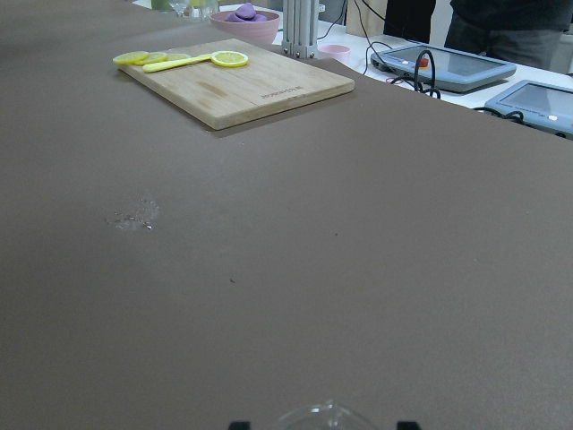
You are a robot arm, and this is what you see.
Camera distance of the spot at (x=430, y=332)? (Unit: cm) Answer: 25.7 cm.
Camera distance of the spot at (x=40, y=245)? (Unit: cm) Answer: 32.0 cm.
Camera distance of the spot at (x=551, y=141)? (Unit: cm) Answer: 48.7 cm.
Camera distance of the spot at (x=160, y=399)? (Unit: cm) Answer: 21.8 cm.
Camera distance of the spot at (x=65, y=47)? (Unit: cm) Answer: 81.6 cm.
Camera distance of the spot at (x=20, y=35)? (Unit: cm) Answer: 90.6 cm.
